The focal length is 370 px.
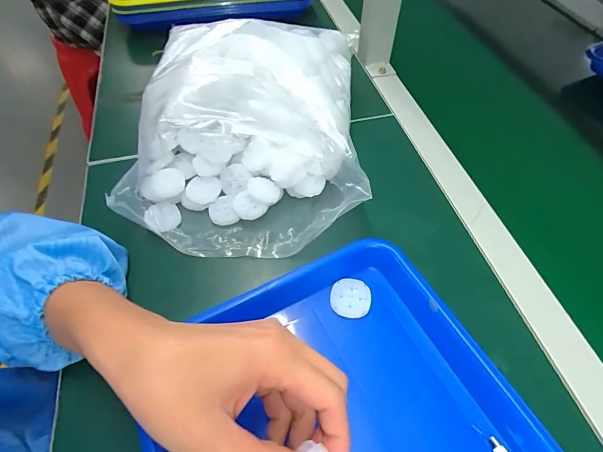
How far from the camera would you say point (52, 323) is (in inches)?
10.22

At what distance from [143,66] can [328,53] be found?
12.73 inches

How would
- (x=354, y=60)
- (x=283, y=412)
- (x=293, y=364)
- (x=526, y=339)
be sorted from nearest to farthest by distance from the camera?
(x=293, y=364) < (x=283, y=412) < (x=526, y=339) < (x=354, y=60)

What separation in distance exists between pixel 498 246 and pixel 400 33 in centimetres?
66.0

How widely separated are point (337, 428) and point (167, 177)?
30.9 cm

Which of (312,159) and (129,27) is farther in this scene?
(129,27)

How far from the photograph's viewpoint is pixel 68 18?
105.9 centimetres

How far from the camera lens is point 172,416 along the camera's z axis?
19.4 centimetres

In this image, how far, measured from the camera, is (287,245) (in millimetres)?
368

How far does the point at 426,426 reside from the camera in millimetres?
275

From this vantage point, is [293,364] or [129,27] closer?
[293,364]

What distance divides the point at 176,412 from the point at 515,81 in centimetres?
113.4

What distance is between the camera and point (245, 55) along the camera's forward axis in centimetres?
40.1

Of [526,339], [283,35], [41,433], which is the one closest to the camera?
[526,339]

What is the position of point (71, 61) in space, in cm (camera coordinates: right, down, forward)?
(-75.7, -54.1, 120.6)

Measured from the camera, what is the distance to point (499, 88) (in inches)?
39.63

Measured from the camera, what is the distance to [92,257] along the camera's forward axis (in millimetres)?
311

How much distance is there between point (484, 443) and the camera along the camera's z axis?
26.4 cm

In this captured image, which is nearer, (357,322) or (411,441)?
(411,441)

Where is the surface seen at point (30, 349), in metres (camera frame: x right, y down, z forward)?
(-0.202, 0.092, 0.273)

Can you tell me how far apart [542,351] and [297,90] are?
0.343 m

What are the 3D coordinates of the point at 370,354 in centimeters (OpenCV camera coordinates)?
(5.7, 10.7, 30.6)

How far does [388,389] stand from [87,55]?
4.344 ft
